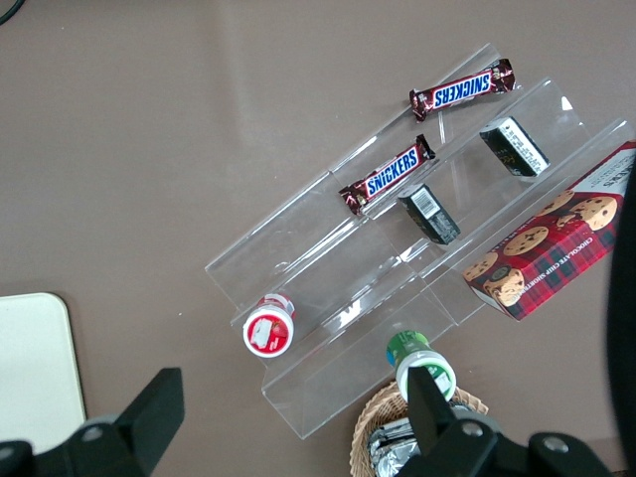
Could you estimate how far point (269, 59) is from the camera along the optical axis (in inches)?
21.93

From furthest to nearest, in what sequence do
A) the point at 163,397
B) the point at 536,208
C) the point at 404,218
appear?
the point at 404,218 → the point at 536,208 → the point at 163,397

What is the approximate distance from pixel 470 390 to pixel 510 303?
31.5 centimetres

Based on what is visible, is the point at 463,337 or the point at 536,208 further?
the point at 463,337

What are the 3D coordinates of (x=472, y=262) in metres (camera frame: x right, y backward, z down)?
(0.194, -0.516, 0.036)

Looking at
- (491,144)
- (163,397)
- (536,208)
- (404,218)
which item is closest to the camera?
(163,397)

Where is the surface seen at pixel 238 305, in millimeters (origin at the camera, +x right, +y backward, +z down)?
(-129, -588, 105)

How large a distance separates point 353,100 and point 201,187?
9.95 inches

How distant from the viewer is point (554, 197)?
0.521m

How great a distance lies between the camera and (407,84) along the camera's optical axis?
56.6cm

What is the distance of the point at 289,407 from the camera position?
1.644 feet

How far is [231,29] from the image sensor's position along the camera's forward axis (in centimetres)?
55.2

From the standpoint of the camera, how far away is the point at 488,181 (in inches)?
22.78

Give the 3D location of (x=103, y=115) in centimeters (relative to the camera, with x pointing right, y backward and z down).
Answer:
(-31.1, -56.0, -16.9)

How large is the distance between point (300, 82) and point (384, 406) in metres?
0.493

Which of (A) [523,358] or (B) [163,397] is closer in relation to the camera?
(B) [163,397]

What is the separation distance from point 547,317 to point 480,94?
1.123 ft

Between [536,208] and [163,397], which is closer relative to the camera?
[163,397]

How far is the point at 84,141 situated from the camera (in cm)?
56.3

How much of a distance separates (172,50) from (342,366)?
0.489m

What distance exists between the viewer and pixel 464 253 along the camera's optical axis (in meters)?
0.505

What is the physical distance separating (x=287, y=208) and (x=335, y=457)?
395mm

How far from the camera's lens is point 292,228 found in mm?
578
